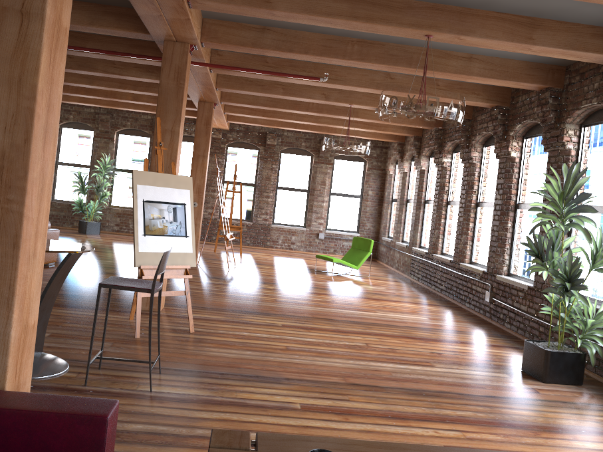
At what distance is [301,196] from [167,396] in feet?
40.4

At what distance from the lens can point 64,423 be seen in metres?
2.15

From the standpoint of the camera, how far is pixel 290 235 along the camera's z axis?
16.1 metres

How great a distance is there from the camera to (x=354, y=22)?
533 centimetres

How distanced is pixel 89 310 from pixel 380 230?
422 inches

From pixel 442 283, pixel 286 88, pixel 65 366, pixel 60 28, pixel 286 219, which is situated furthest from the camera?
pixel 286 219

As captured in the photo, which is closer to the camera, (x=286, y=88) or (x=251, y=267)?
(x=286, y=88)

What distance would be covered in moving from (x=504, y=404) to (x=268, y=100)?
25.2ft

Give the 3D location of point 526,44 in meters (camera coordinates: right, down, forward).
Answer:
(2.10, -1.70, 5.45)

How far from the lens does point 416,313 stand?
8.58m

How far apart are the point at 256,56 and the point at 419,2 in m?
3.28

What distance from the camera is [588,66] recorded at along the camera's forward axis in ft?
21.4

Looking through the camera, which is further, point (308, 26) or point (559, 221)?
point (308, 26)

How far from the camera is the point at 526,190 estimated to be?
822 cm

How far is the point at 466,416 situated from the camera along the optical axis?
173 inches

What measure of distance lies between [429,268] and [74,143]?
997 cm

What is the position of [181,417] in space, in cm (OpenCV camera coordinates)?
(-76, 121, 377)

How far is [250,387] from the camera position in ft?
14.8

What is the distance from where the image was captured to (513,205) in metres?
8.44

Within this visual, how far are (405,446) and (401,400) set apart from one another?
2.37 meters

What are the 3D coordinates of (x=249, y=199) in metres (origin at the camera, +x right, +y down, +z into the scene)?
(-1.42, -0.72, 16.12)

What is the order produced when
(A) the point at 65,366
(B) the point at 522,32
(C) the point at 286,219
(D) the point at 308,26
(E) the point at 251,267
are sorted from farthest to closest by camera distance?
(C) the point at 286,219 > (E) the point at 251,267 > (D) the point at 308,26 > (B) the point at 522,32 > (A) the point at 65,366
